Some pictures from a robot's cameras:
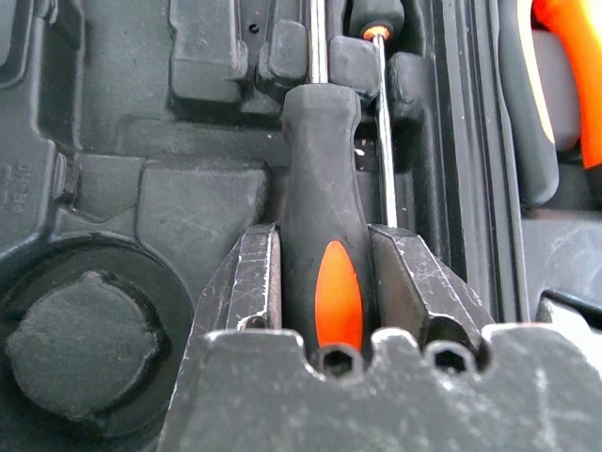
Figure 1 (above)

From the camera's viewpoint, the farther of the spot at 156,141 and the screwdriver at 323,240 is the spot at 156,141.
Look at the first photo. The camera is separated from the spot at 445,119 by 11.8 cm.
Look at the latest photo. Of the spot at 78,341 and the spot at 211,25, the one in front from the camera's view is the spot at 78,341.
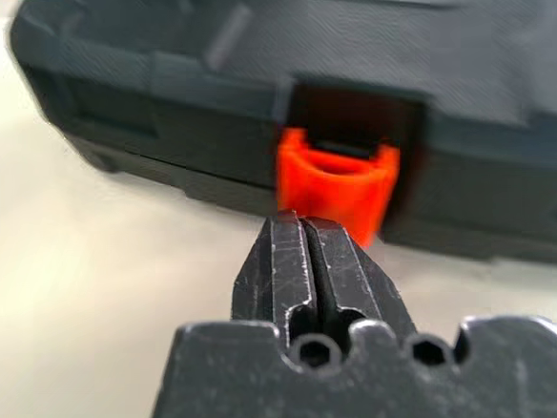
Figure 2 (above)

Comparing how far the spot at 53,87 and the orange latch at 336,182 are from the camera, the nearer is the orange latch at 336,182.
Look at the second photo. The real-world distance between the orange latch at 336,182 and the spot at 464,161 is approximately 2.9 cm.
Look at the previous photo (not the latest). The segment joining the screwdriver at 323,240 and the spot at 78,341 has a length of 6.6 cm.
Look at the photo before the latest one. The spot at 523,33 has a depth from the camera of 12.6 cm.
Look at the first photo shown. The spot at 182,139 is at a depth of 11.8 cm.
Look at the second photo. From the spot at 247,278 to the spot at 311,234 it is 2.2 cm.
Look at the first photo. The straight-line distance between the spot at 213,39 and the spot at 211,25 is 0.5 cm.
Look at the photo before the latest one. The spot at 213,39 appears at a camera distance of 11.2 cm.
